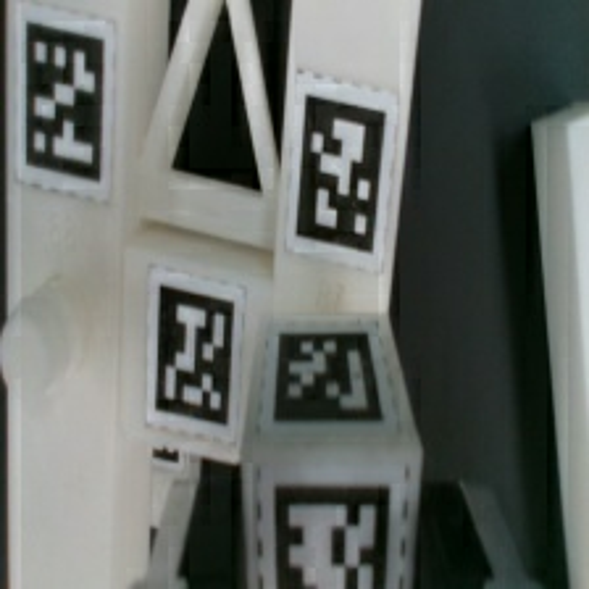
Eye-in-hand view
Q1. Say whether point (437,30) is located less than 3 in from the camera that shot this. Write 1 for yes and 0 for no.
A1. 0

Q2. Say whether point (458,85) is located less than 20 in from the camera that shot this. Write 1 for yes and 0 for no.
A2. 1

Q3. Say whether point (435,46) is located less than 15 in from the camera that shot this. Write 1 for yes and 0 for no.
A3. 1

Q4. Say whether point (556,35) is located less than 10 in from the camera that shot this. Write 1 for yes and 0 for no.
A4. 1

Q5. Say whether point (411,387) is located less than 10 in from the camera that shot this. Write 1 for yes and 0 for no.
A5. 1

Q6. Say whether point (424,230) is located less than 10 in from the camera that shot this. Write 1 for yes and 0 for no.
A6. 1

